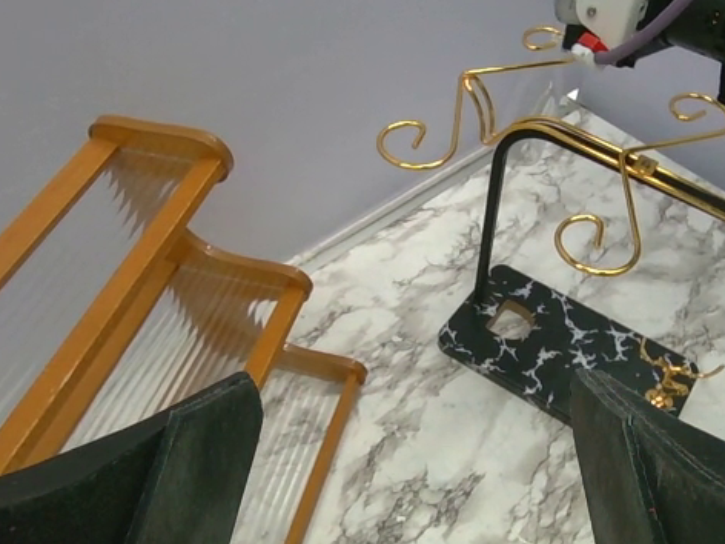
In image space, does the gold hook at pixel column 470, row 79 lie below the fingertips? no
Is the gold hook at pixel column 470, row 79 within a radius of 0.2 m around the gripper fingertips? no
